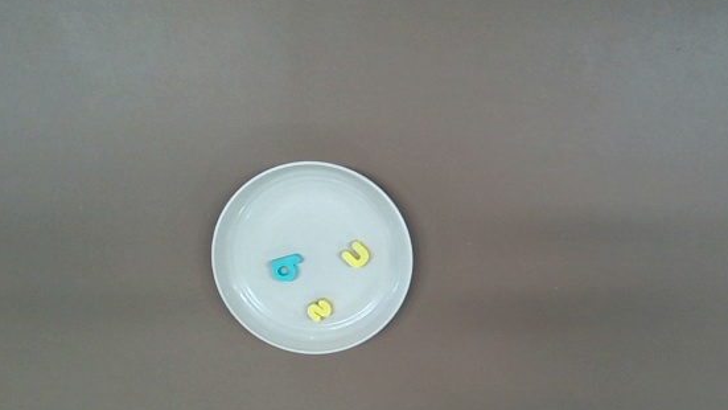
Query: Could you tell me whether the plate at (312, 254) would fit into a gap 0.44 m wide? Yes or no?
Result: Yes
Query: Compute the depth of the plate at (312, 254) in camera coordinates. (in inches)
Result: I'd estimate 20.9 in.
